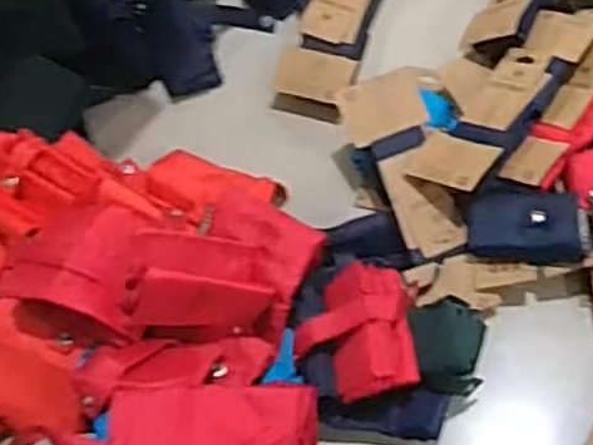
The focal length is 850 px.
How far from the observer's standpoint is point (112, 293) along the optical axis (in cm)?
64.8

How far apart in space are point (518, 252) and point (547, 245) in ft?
0.08

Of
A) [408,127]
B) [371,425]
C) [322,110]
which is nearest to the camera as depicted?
[371,425]

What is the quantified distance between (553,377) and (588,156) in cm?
19.3

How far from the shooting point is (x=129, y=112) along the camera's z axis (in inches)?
33.18

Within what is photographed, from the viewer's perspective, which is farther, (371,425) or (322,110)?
(322,110)

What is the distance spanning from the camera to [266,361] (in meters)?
0.66

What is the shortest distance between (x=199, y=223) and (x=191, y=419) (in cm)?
18.4

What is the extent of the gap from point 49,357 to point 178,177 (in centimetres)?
17.9

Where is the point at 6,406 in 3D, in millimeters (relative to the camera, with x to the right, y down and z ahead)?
(-216, 142, 686)

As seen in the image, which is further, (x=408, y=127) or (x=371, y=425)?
(x=408, y=127)

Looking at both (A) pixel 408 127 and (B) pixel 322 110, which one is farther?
(B) pixel 322 110

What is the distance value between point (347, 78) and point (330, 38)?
1.70 inches

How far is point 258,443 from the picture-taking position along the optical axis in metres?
0.58

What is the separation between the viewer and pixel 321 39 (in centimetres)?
81.6

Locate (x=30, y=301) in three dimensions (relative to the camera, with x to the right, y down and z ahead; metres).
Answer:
(-0.200, 0.062, 0.694)

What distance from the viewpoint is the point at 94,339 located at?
2.288ft

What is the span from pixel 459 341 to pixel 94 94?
42.6 cm

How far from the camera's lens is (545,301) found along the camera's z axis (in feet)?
2.29

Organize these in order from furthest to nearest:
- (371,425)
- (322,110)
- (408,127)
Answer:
(322,110)
(408,127)
(371,425)

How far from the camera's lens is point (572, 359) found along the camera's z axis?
0.68 m

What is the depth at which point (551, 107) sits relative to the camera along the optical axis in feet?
2.38

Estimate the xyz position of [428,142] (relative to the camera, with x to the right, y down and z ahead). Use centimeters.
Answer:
(11.2, -6.8, 71.7)
